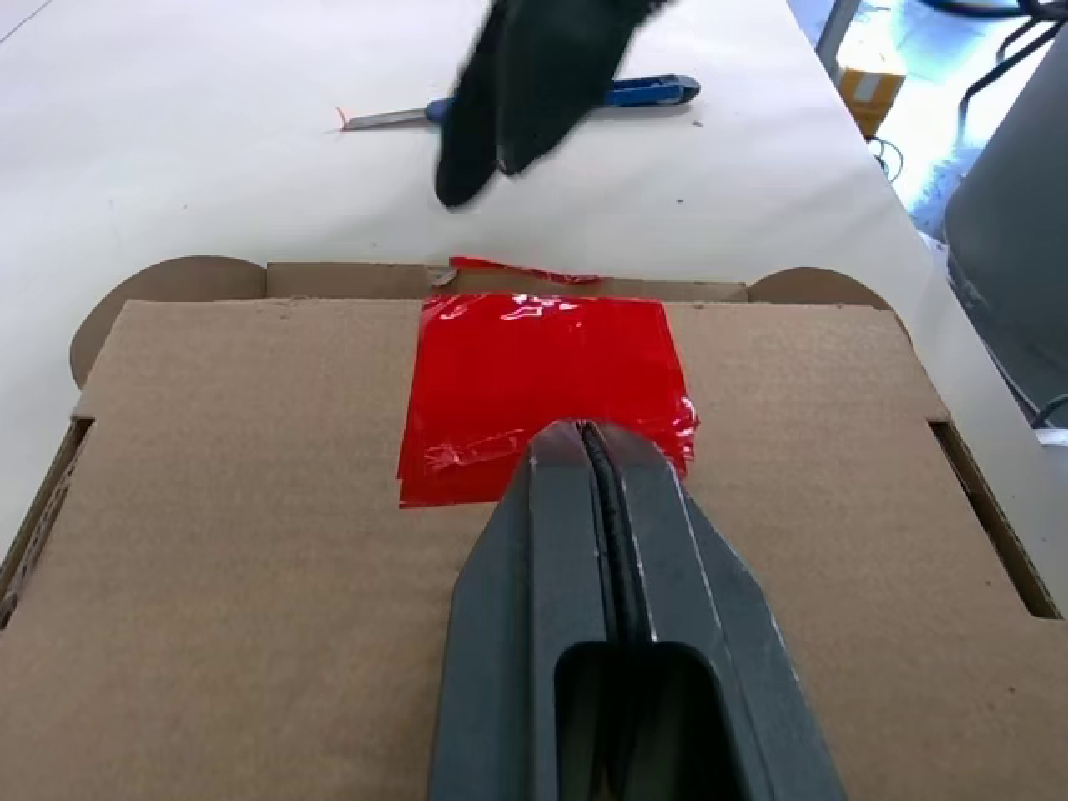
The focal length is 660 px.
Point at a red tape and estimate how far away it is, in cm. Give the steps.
Pixel: (544, 387)
Endpoints: (408, 403), (684, 380)
Size in pixels = sqrt((684 - 408)^2 + (403 - 380)^2) = 277 px
Real size ≈ 4.9 cm
Distance = focal length * real size / size in pixels = 660 * 4.9 / 277 = 11.7 cm
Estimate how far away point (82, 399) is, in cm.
11.3
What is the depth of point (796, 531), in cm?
10.2
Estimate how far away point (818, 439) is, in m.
0.114
